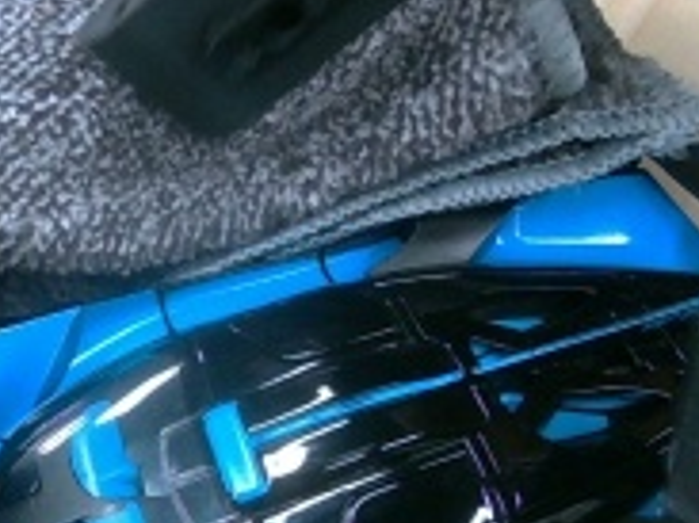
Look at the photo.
**In this picture, how far from the camera is the glossy blue-and-black toy car at (292,517)?**
8.9 centimeters

**Please report the distance between the lens and pixel (609,272).**
12.0 centimeters

**What is the depth value of pixel (548,410)?**
10.2 centimeters

**Pixel (47,513) vs pixel (345,280): is the first one nearer the camera? Answer yes or no.**
yes

**What's the range from the camera to pixel (548,372)?**
10.5 centimeters

**I want to know how far pixel (47,513) is from the glossy blue-and-black toy car at (292,517).**
2.9 centimeters

**Between pixel (548,372) and pixel (192,360), what's the distance?**
4.4 centimeters

